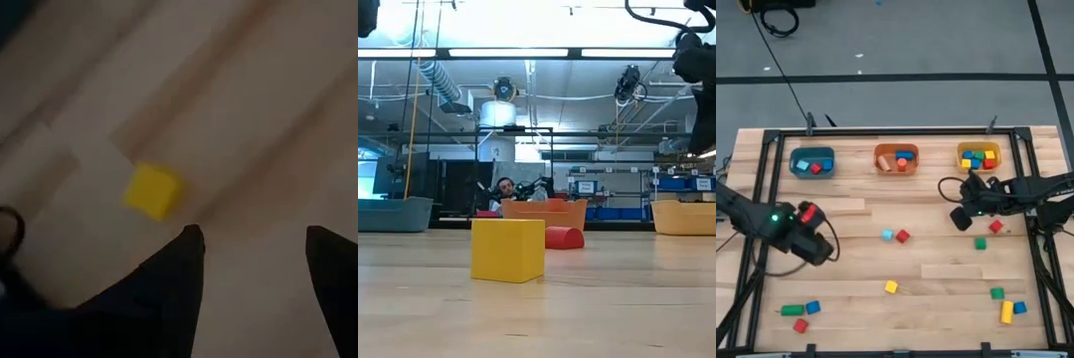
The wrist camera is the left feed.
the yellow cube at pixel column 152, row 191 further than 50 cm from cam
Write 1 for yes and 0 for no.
0
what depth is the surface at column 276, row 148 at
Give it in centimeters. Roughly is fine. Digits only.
23
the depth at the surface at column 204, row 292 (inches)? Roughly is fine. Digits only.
10
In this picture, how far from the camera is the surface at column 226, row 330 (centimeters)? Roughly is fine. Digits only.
25
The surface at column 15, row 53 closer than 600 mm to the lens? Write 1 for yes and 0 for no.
1
